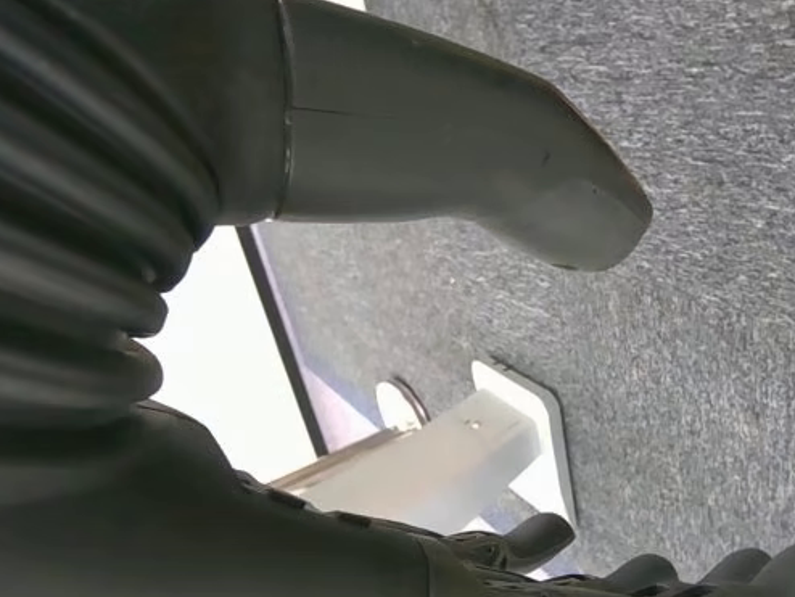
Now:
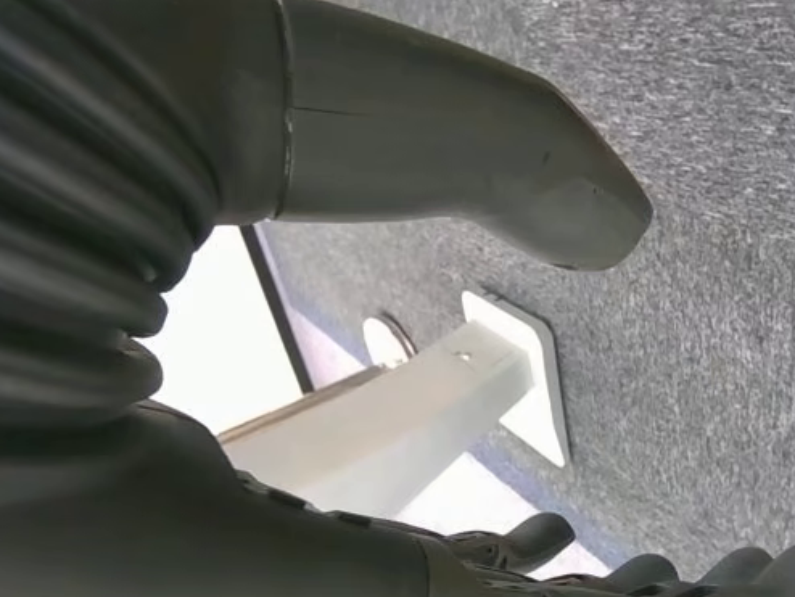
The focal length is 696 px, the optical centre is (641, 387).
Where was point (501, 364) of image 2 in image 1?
[509, 432]
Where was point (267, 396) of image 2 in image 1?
[281, 455]
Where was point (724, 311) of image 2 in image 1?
[722, 387]
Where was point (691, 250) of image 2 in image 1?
[689, 330]
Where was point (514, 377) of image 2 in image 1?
[522, 445]
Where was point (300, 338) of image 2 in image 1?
[314, 399]
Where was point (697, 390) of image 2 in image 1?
[698, 461]
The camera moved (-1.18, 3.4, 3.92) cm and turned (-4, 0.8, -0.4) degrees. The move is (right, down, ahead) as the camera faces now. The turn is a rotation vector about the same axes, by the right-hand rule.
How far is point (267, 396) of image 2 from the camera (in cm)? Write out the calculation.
Match in image 1: (281, 455)
Lens distortion: small
Without the rotation = (281, 455) rotated by (4, -0.8, 0.4) degrees = (270, 404)
Shift in y = 404 - 396 = 8 px, too small to triangulate
Depth by eye: about 280.2 cm
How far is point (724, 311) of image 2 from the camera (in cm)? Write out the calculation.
Match in image 1: (722, 387)
Lens distortion: small
Without the rotation = (722, 387) rotated by (4, -0.8, 0.4) degrees = (713, 339)
Shift in y = 339 - 311 = 28 px
Pixels from centre = 339 - 387 = -48 px
Depth = (focal length * move down - pixels from centre * move ahead) / shift = (696 * 3.4 - (-48) * 3.92) / 28 = (2366.4 - (-188.16)) / 28 = 2554.56 / 28 = 91.2 cm
